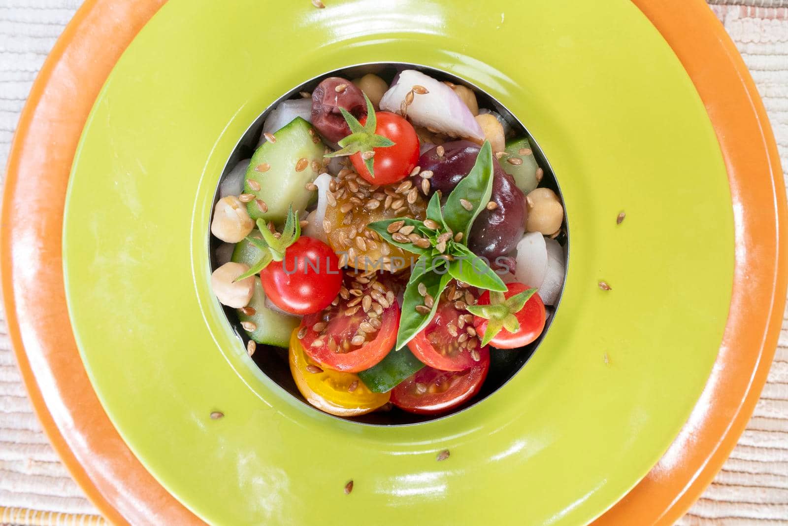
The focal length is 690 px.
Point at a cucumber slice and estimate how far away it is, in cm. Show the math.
Pixel: (262, 313)
Edges: (242, 240), (278, 346)
Size in the image = √((278 − 242)² + (346 − 240)²) = 112 px
Actual size ≈ 3.3 cm
Distance = focal length × actual size / size in the image = 690 × 3.3 / 112 = 20.3 cm
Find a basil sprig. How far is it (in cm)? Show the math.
Pixel: (443, 247)
Edges: (399, 348), (487, 141)
Size in the image = √((487 − 399)² + (348 − 141)²) = 225 px
Actual size ≈ 5.9 cm
Distance = focal length × actual size / size in the image = 690 × 5.9 / 225 = 18.1 cm
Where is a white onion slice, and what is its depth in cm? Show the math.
Pixel: (432, 106)
Edges: (392, 84), (484, 134)
Size in the image = √((484 − 392)² + (134 − 84)²) = 105 px
Actual size ≈ 3.1 cm
Distance = focal length × actual size / size in the image = 690 × 3.1 / 105 = 20.4 cm
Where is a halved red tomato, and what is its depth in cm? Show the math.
Pixel: (353, 327)
Edges: (312, 359), (393, 294)
Size in the image = √((393 − 312)² + (359 − 294)²) = 104 px
Actual size ≈ 3.0 cm
Distance = focal length × actual size / size in the image = 690 × 3.0 / 104 = 19.9 cm
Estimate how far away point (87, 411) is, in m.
0.211
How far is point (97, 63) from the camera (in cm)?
20.8
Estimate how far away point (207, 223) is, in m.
0.197
